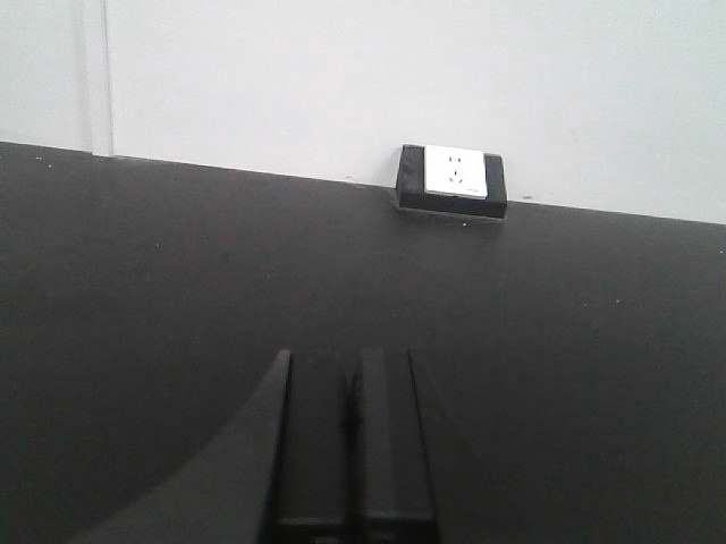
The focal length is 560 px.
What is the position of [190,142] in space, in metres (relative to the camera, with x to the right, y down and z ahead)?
(-0.230, -0.153, 0.816)

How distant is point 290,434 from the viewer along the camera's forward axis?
91mm

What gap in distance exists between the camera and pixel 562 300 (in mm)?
565

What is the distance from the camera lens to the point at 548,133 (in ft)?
2.663

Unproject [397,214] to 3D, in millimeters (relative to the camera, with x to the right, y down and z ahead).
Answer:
(65, -43, 737)

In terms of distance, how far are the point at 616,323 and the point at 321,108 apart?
1.559ft

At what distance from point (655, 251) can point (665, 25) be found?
302 mm

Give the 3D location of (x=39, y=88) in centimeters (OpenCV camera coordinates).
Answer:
(-42.8, -22.0, 78.2)

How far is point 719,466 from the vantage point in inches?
14.60

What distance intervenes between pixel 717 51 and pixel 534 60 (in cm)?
24.8

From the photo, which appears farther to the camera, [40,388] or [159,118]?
[159,118]

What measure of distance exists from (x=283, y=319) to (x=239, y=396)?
4.13 inches

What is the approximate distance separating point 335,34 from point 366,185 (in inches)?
8.45

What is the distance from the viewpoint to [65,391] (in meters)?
0.361

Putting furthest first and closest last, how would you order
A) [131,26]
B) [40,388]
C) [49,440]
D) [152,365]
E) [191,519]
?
[131,26]
[152,365]
[40,388]
[49,440]
[191,519]

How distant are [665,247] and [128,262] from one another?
2.160ft

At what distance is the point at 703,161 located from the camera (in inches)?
32.69

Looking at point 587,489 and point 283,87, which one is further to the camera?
point 283,87

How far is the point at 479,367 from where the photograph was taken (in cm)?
44.3

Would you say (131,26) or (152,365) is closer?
(152,365)

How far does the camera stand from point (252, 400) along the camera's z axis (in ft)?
0.323

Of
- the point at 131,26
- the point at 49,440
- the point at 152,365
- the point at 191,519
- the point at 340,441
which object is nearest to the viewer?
the point at 191,519

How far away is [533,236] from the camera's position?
725 mm
